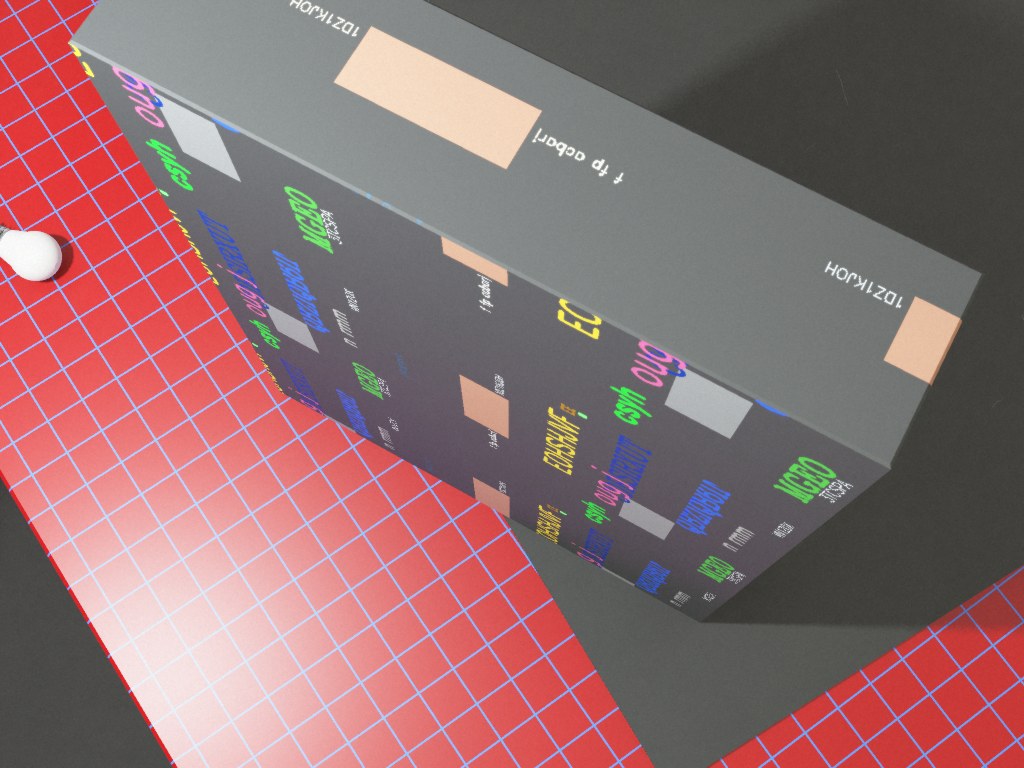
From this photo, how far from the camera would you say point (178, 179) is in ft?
1.191

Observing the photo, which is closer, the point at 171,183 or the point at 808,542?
the point at 171,183

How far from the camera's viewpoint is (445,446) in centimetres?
50.4

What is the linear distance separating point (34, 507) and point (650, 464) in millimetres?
328

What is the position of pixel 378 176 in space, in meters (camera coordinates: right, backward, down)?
(-0.031, -0.296, -0.048)

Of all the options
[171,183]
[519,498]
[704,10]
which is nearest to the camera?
[171,183]

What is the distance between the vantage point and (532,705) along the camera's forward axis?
55.0 centimetres

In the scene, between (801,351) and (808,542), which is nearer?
(801,351)

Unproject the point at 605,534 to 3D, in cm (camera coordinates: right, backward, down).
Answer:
(3.6, -49.5, 5.8)

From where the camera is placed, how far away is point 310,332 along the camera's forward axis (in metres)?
0.448

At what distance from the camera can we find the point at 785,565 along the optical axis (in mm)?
566

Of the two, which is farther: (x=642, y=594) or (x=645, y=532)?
(x=642, y=594)

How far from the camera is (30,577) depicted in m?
1.334

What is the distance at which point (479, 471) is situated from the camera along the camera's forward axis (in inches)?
20.19

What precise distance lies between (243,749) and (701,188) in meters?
0.358

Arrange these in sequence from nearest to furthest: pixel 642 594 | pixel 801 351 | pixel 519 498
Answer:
1. pixel 801 351
2. pixel 519 498
3. pixel 642 594

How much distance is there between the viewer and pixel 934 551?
56.8 centimetres

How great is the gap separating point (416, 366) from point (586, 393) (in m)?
0.087

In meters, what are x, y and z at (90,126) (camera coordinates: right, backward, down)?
(-0.208, -0.631, -0.127)

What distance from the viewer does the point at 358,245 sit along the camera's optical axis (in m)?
0.331

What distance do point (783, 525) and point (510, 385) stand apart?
8.8 centimetres

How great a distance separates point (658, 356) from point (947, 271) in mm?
68

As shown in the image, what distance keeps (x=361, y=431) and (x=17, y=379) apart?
166 mm
